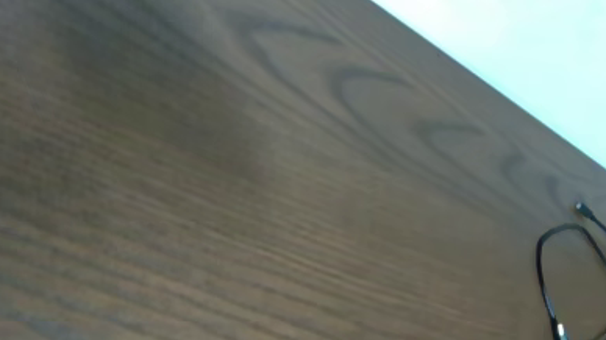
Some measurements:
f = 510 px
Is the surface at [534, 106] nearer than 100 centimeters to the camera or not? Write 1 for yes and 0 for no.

1

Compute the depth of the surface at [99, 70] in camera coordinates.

31.4 centimeters

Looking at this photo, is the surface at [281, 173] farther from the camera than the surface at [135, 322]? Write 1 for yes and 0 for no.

1

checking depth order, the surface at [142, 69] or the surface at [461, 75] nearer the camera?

the surface at [142, 69]

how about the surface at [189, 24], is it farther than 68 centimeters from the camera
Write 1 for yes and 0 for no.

0

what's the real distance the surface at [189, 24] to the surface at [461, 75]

30.8 centimeters

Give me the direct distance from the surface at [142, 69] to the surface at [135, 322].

15.7 centimeters

